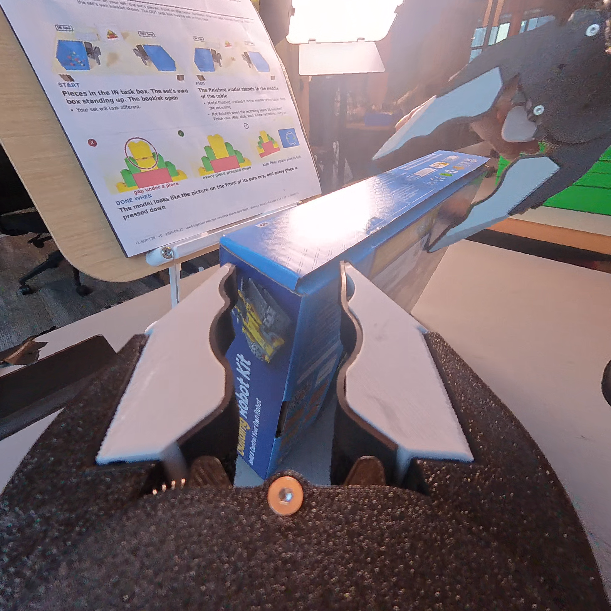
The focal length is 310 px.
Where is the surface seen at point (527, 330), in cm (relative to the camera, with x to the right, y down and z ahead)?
(30.8, 3.4, 44.8)

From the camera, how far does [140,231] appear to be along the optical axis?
0.29 meters

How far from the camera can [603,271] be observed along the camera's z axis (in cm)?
61.3

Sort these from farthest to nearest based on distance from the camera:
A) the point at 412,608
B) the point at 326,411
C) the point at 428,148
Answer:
the point at 428,148, the point at 326,411, the point at 412,608

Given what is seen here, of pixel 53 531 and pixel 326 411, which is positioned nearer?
pixel 53 531

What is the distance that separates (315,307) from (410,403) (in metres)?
0.07

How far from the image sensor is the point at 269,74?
0.40 metres

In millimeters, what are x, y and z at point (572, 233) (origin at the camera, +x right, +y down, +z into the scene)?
(485, -133, 584)

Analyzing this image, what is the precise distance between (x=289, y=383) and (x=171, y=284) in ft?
0.93

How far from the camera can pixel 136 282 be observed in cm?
200.2

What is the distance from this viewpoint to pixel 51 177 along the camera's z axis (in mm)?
254

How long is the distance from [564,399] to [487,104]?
0.31 m

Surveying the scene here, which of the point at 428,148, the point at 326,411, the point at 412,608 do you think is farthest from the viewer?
the point at 428,148

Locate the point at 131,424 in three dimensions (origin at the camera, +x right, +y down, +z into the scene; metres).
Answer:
(-0.038, 0.026, 0.067)

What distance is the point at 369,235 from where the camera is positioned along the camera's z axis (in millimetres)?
163

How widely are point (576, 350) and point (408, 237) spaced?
0.36 metres

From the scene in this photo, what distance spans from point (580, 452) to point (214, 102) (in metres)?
0.51

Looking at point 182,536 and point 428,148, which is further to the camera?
point 428,148

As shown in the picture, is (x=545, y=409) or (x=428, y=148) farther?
(x=428, y=148)

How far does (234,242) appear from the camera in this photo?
14.0 cm

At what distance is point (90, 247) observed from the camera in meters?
0.27

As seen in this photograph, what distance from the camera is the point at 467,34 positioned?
270.5 centimetres
